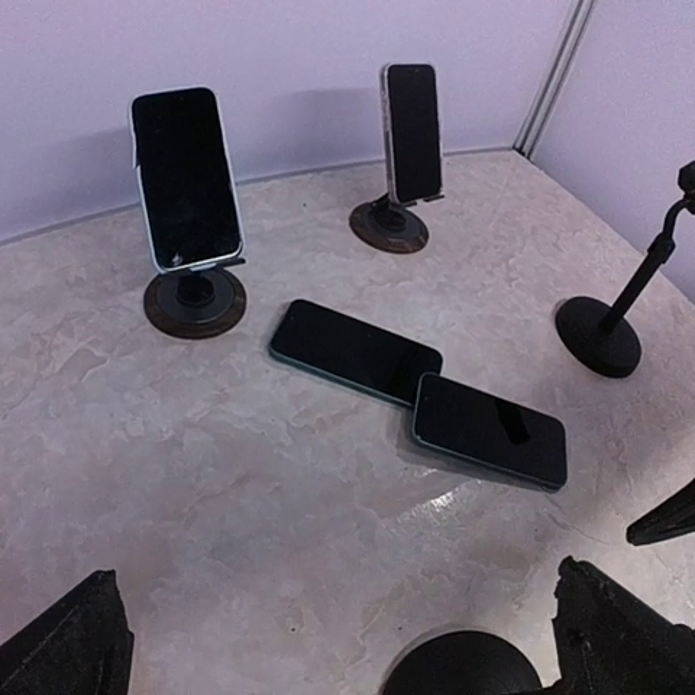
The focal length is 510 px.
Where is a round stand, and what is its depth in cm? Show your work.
Pixel: (190, 304)
Opposite edges: (145, 309), (245, 300)
Size in pixels = sqrt((245 - 145)**2 + (309 - 300)**2) = 100 px
True size ~ 9.0 cm
Distance = focal length * true size / size in pixels = 510 * 9.0 / 100 = 45.9 cm
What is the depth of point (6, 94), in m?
0.37
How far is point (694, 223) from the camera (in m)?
0.67
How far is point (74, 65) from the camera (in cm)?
39.5
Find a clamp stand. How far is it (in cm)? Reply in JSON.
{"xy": [382, 223], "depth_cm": 57.2}
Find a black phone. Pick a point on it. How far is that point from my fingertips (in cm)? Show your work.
Where the fingertips would meet: at (340, 601), depth ~ 9.4 cm
Black phone: at (319, 339), depth ~ 44.0 cm
Ahead = object depth - fingertip depth = 44.0 - 9.4 = 34.6 cm
Right of the fingertips ~ -1.4 cm
Down from the fingertips ~ -5.9 cm
Total distance = sqrt(ahead**2 + right**2 + down**2) = sqrt(34.6**2 + (-1.4)**2 + (-5.9)**2) = 35.1 cm
